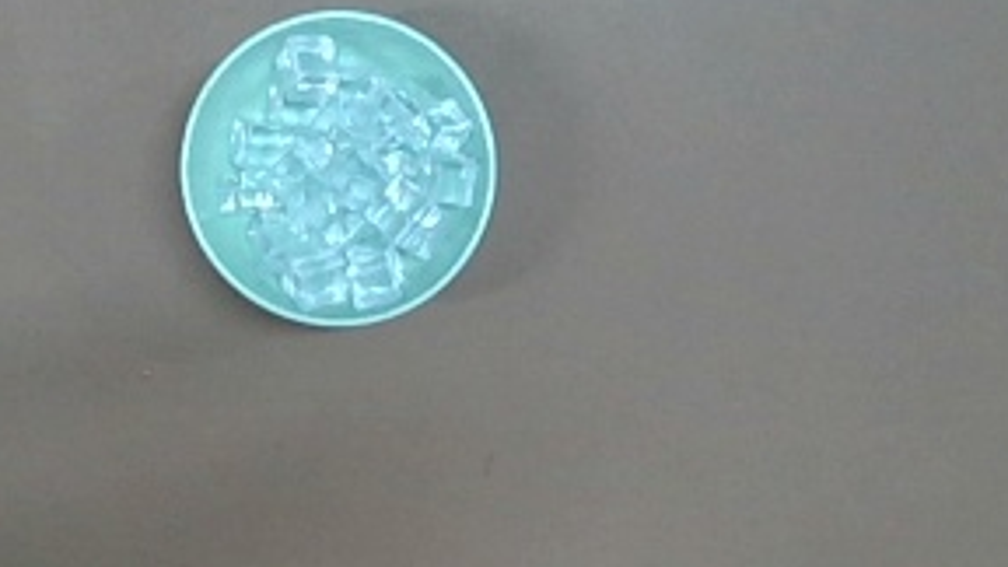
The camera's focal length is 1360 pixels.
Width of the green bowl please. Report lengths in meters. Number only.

0.134

